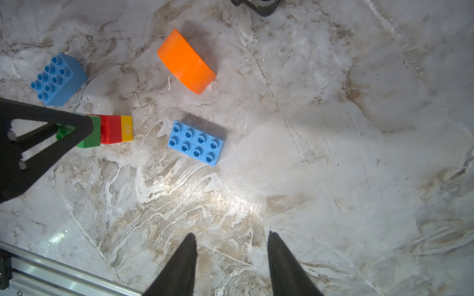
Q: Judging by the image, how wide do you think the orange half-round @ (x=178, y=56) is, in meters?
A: About 0.031 m.
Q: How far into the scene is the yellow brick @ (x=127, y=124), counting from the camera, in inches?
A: About 8.7 in.
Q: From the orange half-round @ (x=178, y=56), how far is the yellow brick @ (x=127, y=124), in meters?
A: About 0.116 m.
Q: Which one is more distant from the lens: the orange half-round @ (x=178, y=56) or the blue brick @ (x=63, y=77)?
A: The blue brick.
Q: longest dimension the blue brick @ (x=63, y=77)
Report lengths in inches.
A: About 2.7 in.
